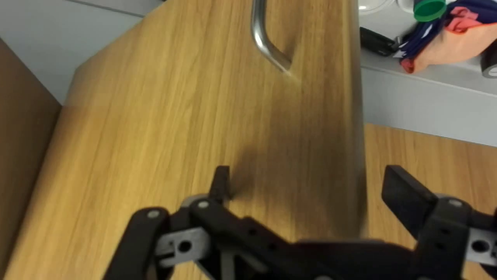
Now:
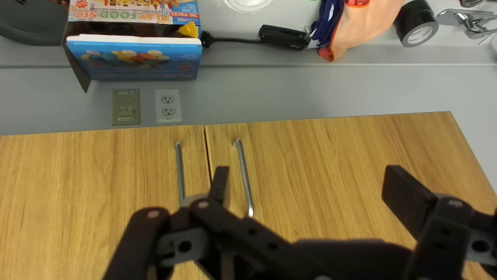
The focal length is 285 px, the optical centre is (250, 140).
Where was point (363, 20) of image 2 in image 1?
[454, 45]
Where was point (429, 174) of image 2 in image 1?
[482, 195]
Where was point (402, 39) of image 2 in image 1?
[484, 69]
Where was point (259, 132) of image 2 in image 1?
[365, 131]
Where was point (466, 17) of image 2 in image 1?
out of view
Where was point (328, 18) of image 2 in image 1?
[422, 36]
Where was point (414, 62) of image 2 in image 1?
[486, 91]
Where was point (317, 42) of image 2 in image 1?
[404, 53]
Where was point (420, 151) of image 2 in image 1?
[481, 176]
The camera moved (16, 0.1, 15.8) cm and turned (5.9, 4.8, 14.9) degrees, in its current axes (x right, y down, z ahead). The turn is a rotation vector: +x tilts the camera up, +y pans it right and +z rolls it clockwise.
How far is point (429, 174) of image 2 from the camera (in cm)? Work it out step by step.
In image 1: (482, 195)
Lens distortion: small
With the camera's turn undone = (482, 195) rotated by (-5.9, -4.8, -14.9) degrees = (457, 165)
Parallax in x = 457 - 429 = 28 px
Pixels from centre = 457 - 250 = 207 px
Depth = (focal length * move right - pixels from centre * move ahead) / parallax = (285 * 16 - 207 * 15.8) / 28 = (4560 - 3270.6) / 28 = 1289.4 / 28 = 46.1 cm
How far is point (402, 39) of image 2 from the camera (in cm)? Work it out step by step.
In image 1: (484, 69)
Lens distortion: small
With the camera's turn undone = (484, 69) rotated by (-5.9, -4.8, -14.9) degrees = (421, 53)
Parallax in x = 421 - 402 = 19 px
Pixels from centre = 421 - 250 = 171 px
Depth = (focal length * move right - pixels from centre * move ahead) / parallax = (285 * 16 - 171 * 15.8) / 19 = (4560 - 2701.8) / 19 = 1858.2 / 19 = 97.8 cm
